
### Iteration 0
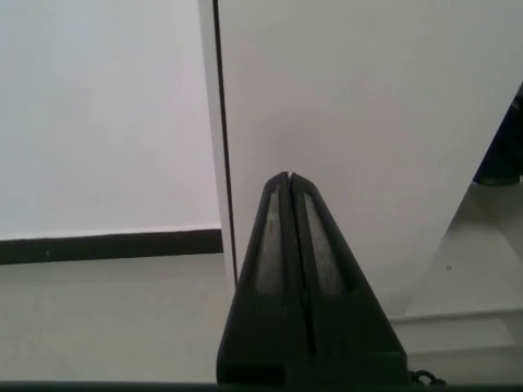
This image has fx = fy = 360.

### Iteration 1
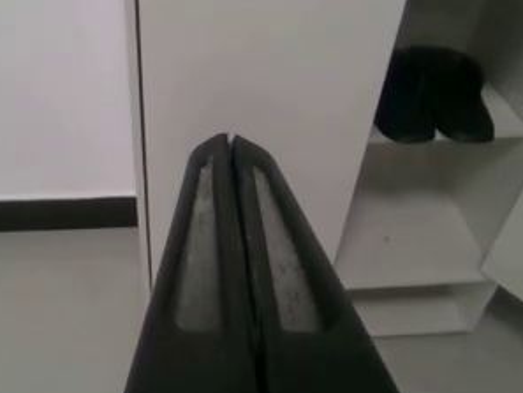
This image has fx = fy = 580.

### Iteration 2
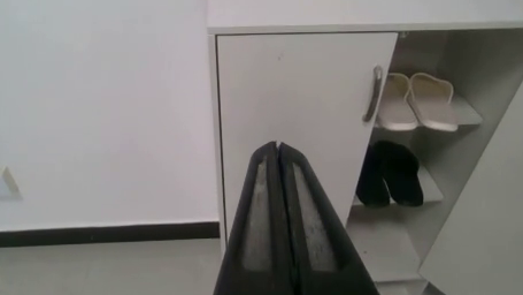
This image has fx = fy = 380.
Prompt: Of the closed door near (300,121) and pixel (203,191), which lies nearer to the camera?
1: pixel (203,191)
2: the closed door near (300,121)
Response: 2

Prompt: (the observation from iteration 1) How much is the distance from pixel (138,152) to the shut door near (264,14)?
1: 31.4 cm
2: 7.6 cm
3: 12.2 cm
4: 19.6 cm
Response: 4

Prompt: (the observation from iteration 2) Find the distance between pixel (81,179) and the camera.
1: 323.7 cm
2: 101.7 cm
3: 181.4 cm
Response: 2

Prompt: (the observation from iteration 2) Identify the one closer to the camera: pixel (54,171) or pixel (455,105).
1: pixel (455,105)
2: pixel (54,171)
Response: 1

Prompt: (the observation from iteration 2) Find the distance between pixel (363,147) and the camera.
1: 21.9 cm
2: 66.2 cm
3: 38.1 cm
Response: 2

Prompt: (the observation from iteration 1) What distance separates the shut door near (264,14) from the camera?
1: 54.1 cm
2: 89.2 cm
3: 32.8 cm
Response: 1

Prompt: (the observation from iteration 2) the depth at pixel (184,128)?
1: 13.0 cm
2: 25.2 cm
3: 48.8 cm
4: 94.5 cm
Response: 4

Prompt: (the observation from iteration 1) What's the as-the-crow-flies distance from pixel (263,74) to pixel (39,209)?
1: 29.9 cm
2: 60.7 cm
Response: 2

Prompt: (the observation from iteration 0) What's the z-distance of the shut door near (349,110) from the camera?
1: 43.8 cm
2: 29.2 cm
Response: 2

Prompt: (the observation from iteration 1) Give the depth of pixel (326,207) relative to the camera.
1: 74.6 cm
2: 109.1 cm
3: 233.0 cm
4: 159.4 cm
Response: 1

